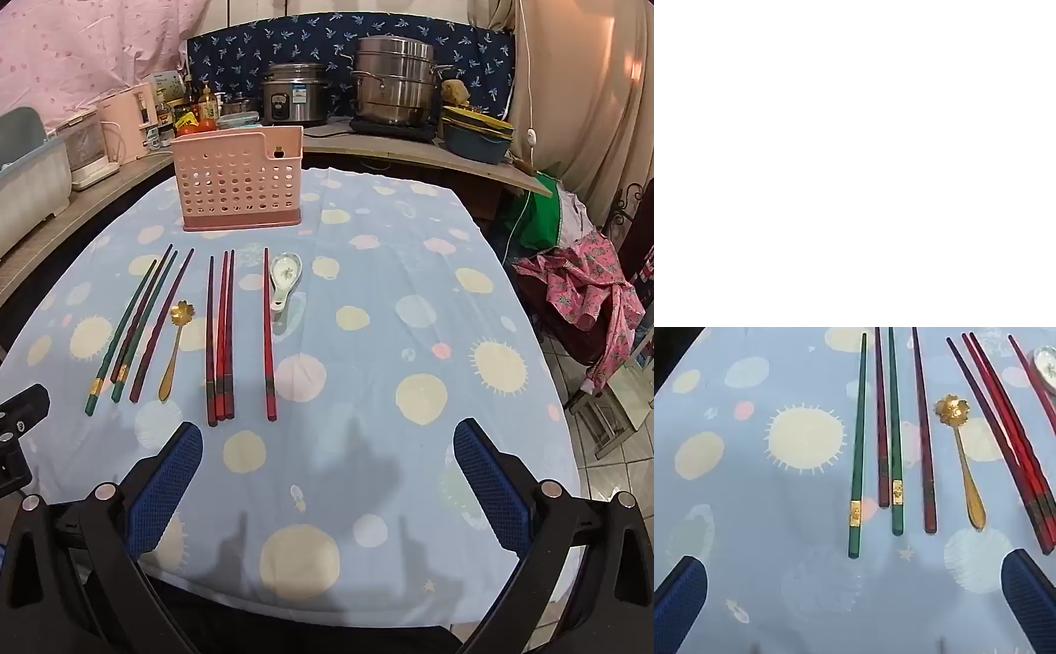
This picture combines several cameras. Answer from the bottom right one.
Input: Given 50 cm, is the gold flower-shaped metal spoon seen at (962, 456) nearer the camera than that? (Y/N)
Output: Y
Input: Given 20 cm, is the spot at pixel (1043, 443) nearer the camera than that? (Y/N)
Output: N
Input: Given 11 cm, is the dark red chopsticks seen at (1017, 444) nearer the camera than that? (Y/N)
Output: N
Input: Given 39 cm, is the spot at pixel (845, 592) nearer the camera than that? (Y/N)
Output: Y
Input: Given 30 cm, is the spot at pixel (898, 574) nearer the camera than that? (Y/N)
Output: Y
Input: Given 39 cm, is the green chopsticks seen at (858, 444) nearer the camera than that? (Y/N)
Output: Y
